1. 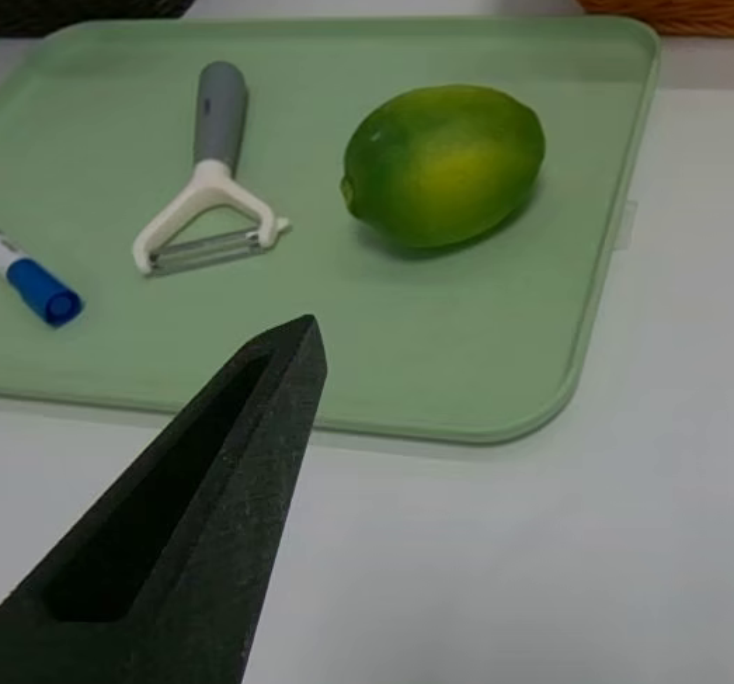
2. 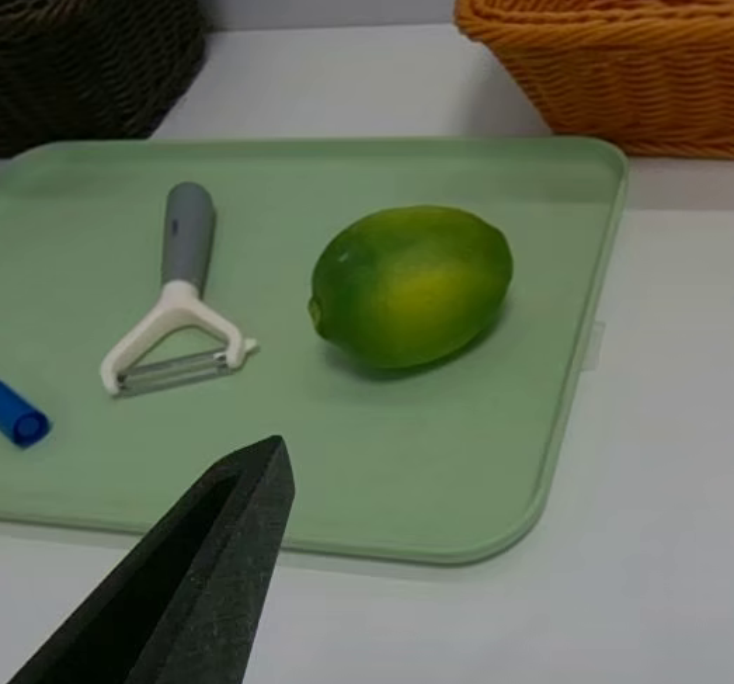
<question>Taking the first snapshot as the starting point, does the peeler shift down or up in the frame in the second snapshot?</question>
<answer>down</answer>
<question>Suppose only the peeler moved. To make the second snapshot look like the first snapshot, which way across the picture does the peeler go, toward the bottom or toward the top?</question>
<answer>toward the top</answer>
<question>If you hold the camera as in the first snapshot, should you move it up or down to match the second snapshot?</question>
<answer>up</answer>
